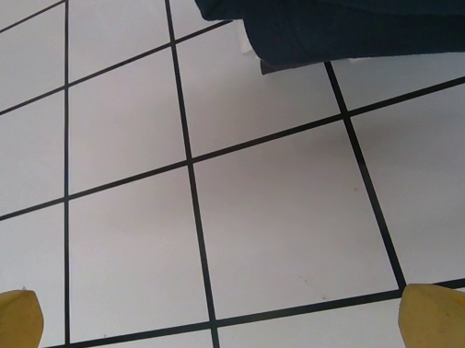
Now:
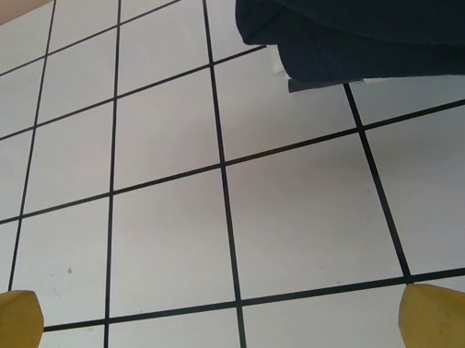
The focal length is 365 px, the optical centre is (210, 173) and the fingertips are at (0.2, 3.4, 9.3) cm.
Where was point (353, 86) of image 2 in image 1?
[335, 65]
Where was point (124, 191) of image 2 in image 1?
[81, 196]
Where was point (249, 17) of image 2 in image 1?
out of view
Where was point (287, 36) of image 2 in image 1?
[254, 9]
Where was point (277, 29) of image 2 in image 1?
[241, 0]
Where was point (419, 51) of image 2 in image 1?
[417, 24]
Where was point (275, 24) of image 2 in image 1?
out of view
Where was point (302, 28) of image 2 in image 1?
out of view
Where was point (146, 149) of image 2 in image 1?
[104, 145]
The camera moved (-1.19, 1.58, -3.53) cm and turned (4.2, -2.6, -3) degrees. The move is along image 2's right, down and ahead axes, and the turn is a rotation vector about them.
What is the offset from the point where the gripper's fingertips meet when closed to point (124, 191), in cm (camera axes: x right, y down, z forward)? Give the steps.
In image 1: (81, 196)
Lens distortion: small
Corrected for the turn = (81, 196) rotated by (-4.2, 2.6, 3) degrees = (97, 216)
Disparity in x = 97 - 124 = -27 px
Pixels from centre = 97 - 210 = -113 px
Depth = (focal length × move right - pixels from centre × move ahead) / disparity = (365 × (-1.19) - (-113) × (-3.53)) / (-27) = (-434.35 - 398.89) / (-27) = -833.24 / (-27) = 30.9 cm
Right of the camera = (x - centre x) × depth / focal length = (124 - 210) × 30.9 / 365 = -7.3 cm
Down from the camera = (y - centre y) × depth / focal length = (191 - 173) × 30.9 / 365 = 1.5 cm
Offset = (right, down, depth) - fingertips = (-7.3, 1.5, 30.9) - (0.2, 3.4, 9.3) = (-7.5, -1.9, 21.6) cm
Would the fingertips close on that exact spot? no
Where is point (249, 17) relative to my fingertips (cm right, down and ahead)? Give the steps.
In image 1: out of view, so can't triangulate
Estimated depth ≈ 21.0 cm
Right of the camera = (x - centre x) × depth / focal length = (249 - 210) × 21.0 / 365 = 2.2 cm
Down from the camera = (y - centre y) × depth / focal length = (17 - 173) × 21.0 / 365 = -9.0 cm
Offset = (right, down, depth) - fingertips = (2.2, -9.0, 21.0) - (0.2, 3.4, 9.3) = (2.0, -12.4, 11.7) cm
Would the fingertips close on that exact spot? no
